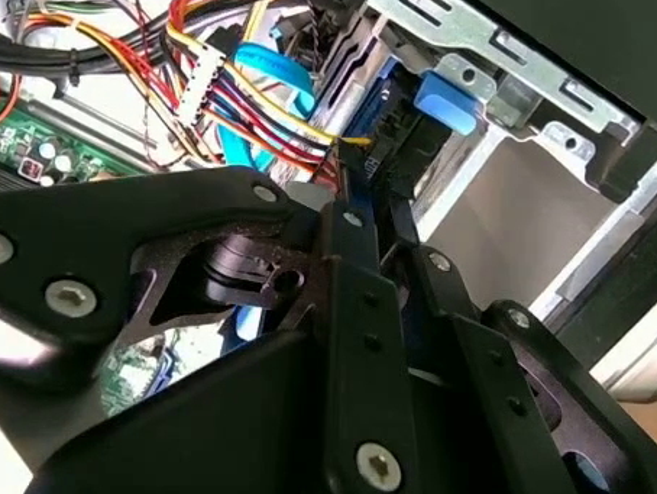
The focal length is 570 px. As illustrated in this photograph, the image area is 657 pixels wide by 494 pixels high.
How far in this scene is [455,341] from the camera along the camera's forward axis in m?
0.10

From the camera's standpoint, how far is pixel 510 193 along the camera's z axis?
0.26 m

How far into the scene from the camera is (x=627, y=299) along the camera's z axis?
0.17m

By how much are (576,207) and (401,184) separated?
0.218 ft

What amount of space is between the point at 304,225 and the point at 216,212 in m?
0.03

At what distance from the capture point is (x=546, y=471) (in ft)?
0.25

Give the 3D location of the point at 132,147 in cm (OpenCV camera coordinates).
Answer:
(-11.0, -5.6, 31.9)

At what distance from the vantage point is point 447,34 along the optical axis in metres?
0.14

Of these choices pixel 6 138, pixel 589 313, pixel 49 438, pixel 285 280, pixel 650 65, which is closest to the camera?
pixel 49 438

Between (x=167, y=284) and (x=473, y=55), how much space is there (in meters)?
0.10

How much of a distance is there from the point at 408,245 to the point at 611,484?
6.2cm

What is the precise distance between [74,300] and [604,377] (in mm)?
429

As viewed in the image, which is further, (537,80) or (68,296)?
(537,80)

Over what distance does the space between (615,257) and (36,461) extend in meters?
0.15

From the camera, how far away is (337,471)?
2.44 inches

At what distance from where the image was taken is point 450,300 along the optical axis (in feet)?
0.37

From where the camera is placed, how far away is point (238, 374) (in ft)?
0.26

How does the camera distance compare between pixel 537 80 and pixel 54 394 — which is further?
pixel 537 80

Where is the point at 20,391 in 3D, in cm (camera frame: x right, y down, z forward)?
(-3.6, 1.7, 6.8)

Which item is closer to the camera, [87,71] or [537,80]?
[537,80]

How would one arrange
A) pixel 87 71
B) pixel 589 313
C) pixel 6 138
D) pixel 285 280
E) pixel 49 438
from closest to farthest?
pixel 49 438, pixel 285 280, pixel 589 313, pixel 87 71, pixel 6 138

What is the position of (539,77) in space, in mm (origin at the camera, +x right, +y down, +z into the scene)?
(53, -43, 142)

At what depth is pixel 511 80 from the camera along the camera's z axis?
16.2cm
